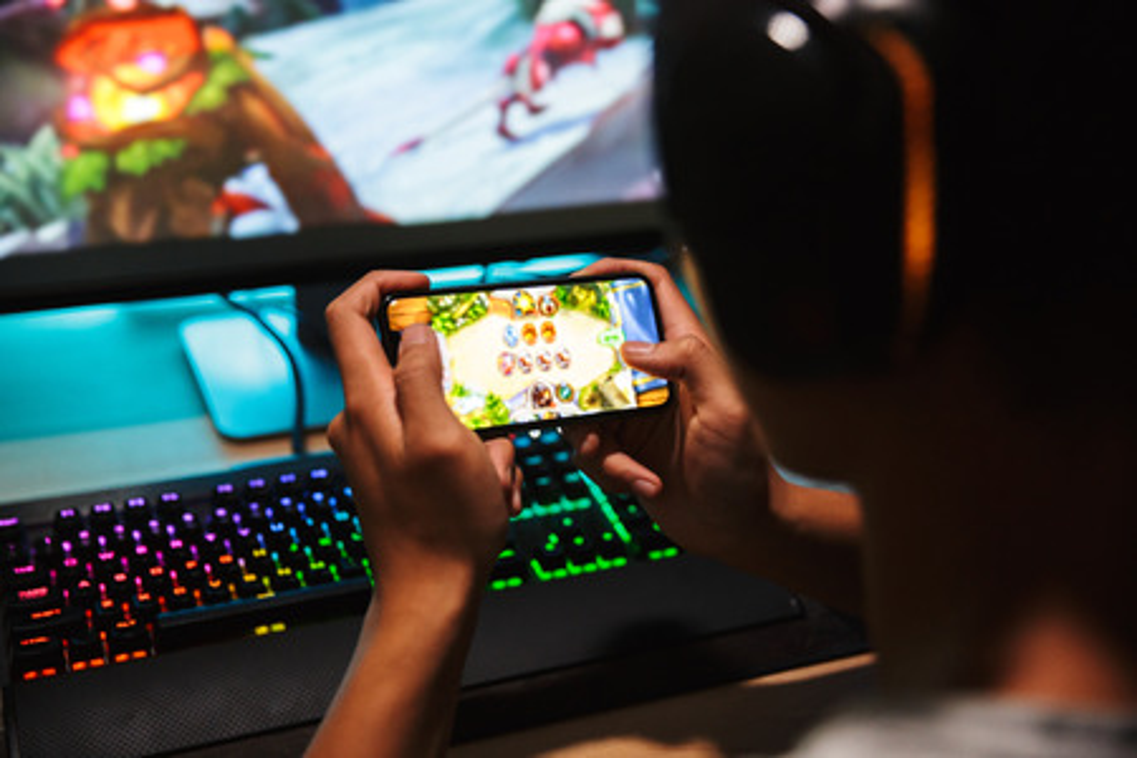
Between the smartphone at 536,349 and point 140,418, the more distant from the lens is point 140,418.
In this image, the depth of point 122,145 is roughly 0.892 meters.
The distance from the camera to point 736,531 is 0.832 meters.
